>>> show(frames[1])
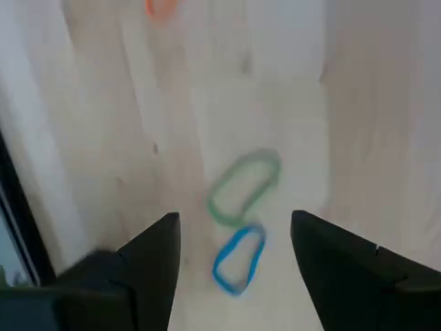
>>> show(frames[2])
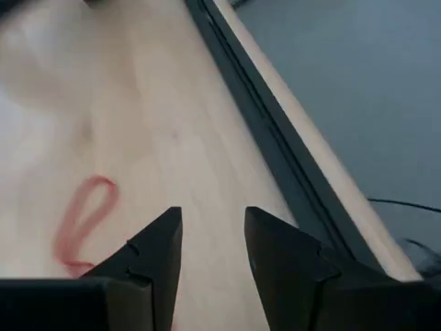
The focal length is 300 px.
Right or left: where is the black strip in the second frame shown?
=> right
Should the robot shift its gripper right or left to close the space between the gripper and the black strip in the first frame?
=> left
